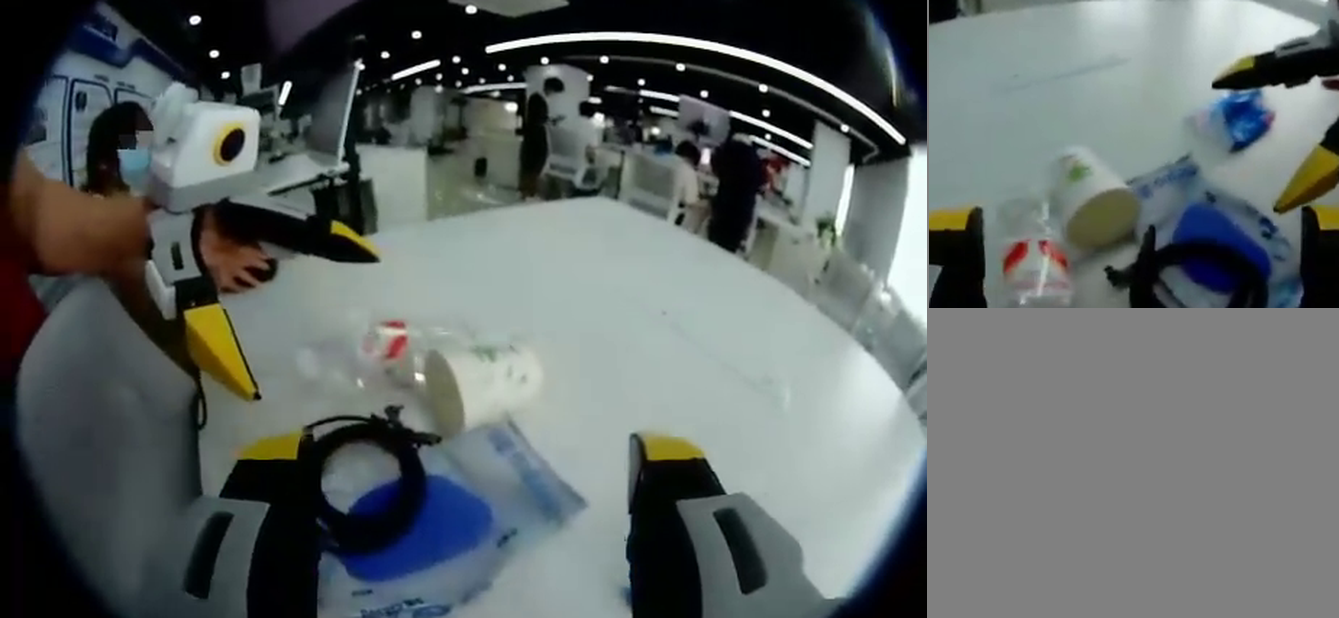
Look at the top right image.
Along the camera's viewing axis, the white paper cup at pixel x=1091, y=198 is 20.7 cm out.
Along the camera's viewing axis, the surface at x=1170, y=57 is 60.8 cm out.
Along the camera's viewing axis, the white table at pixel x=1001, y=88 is 43.2 cm out.
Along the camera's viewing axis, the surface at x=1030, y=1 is 206.4 cm out.
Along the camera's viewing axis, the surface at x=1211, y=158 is 35.2 cm out.
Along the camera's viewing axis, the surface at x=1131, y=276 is 21.3 cm out.
